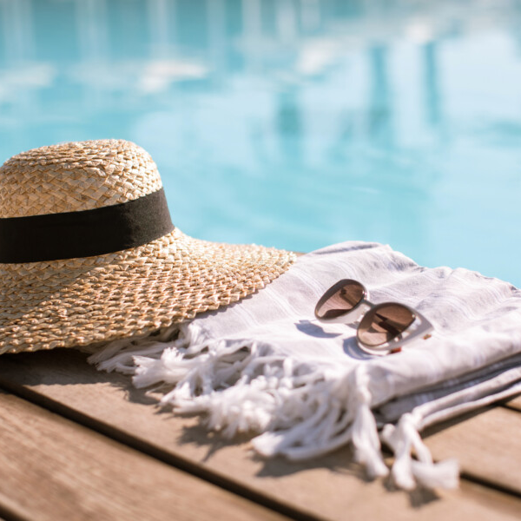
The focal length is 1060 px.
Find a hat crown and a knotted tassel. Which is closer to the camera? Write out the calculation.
Hat crown: at (72, 179), depth ≈ 110.7 cm
Knotted tassel: at (424, 461), depth ≈ 84.9 cm
Depths: 84.9 < 110.7
Closer to the camera: knotted tassel
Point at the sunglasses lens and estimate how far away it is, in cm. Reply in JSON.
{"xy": [384, 324], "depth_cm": 99.9}
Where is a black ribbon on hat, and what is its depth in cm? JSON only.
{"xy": [78, 231], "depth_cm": 111.4}
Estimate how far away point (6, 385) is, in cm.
103.8
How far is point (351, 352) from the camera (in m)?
0.997
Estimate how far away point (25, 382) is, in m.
1.031
